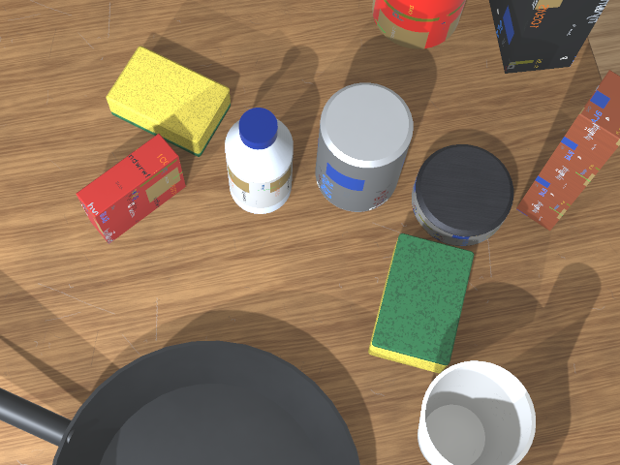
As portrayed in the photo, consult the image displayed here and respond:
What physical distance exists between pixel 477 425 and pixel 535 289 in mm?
131

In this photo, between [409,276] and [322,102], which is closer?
[409,276]

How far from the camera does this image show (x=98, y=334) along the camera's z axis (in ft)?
2.745

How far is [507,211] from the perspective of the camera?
0.849 metres

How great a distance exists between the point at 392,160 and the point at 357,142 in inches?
1.20

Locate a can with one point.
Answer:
(462, 195)

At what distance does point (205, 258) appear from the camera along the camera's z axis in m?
0.861

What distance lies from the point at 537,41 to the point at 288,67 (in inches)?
8.87

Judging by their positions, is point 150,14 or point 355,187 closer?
point 355,187

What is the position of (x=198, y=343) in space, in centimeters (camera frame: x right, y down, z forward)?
(-8.9, 8.8, 79.1)

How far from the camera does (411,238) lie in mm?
831

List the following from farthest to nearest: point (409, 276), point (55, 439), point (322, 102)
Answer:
point (322, 102) → point (409, 276) → point (55, 439)

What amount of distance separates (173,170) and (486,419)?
0.329 metres

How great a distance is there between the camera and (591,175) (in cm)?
75.8

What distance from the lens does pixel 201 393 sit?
820mm

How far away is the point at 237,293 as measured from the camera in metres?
0.852

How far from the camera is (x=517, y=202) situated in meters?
0.887

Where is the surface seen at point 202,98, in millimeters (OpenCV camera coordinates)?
(-94, -117, 872)
